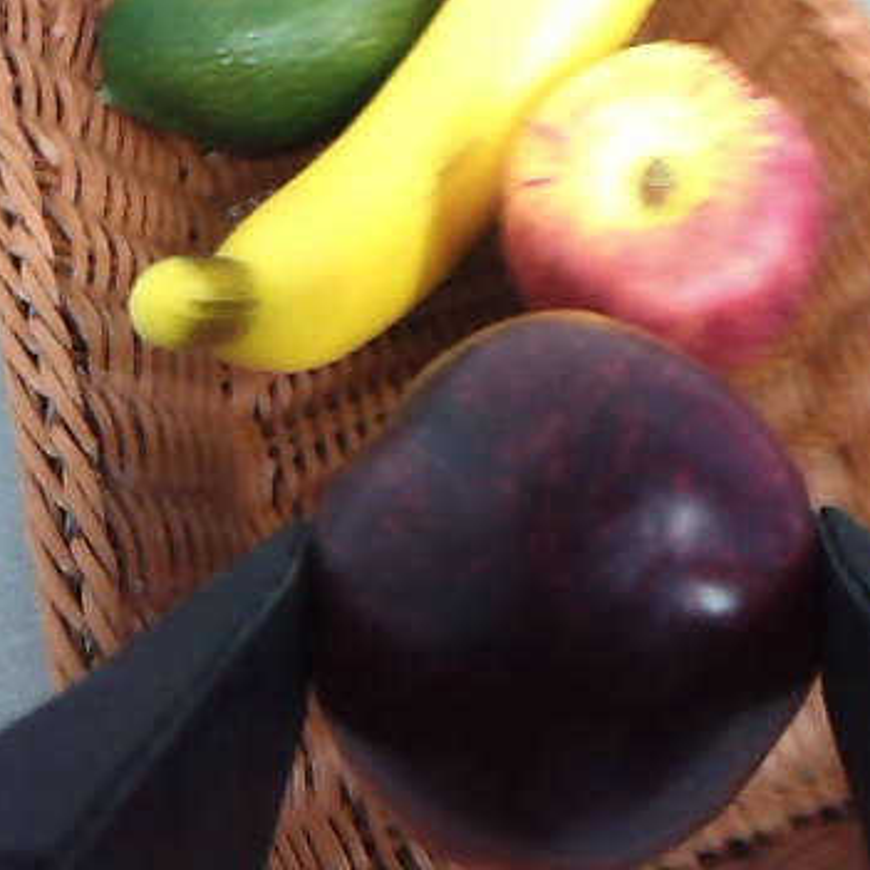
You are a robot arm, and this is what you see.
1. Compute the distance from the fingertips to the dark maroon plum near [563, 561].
2.8 cm from the fingertips.
